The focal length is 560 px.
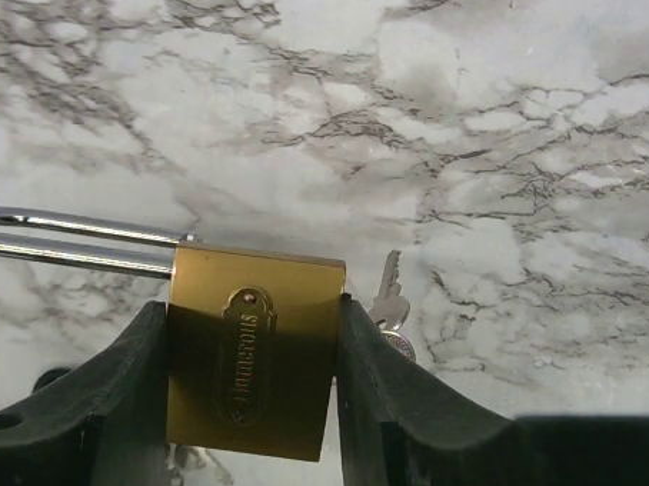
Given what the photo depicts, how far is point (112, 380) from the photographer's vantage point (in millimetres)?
91

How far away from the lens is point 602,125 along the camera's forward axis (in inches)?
9.64

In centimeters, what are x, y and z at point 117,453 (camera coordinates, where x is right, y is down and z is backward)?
(-3.3, 3.4, -8.8)

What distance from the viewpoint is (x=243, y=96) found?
0.893 ft

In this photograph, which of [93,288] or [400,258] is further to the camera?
[93,288]

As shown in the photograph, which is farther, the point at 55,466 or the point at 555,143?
the point at 555,143

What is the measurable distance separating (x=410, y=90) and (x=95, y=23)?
0.167 metres

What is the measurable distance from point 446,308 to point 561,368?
5.6 centimetres

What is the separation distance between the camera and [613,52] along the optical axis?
24.1 cm

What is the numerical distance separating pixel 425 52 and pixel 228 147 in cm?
10.3

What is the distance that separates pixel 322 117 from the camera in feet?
0.874

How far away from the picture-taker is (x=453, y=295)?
10.35 inches

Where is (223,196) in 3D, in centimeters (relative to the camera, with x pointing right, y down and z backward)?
(-5.1, -2.3, -27.9)

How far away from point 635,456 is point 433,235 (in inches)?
9.10

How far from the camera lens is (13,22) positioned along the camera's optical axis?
0.292 meters

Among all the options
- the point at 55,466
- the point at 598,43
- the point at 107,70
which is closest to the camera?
the point at 55,466

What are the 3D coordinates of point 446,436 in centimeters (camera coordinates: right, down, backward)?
(1.4, 2.2, -6.4)

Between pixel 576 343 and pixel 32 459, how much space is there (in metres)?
0.244

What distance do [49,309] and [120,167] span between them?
9.2 centimetres

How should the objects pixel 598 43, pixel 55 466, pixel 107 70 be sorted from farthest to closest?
pixel 107 70
pixel 598 43
pixel 55 466

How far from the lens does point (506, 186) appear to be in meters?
0.254

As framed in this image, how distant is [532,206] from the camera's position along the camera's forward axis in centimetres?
25.3

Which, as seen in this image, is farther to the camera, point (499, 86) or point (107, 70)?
point (107, 70)
